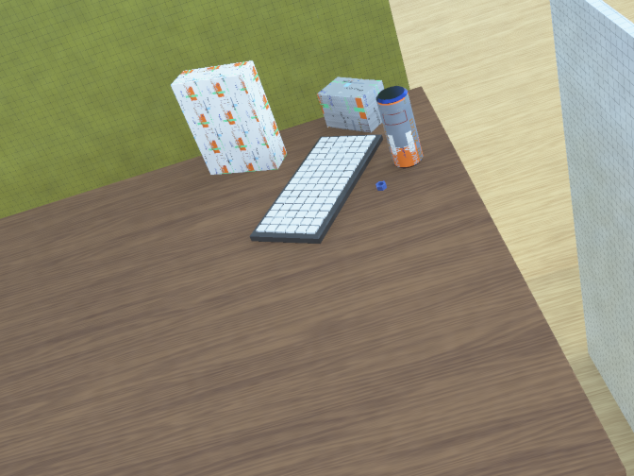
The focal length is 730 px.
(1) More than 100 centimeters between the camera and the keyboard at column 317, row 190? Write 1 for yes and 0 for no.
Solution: 1
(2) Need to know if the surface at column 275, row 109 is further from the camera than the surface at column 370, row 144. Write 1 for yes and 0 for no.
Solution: 1
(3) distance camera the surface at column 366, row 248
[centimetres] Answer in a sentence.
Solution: The camera is separated from the surface at column 366, row 248 by 111 centimeters.
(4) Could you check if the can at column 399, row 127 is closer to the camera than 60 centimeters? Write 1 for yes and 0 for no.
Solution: 0
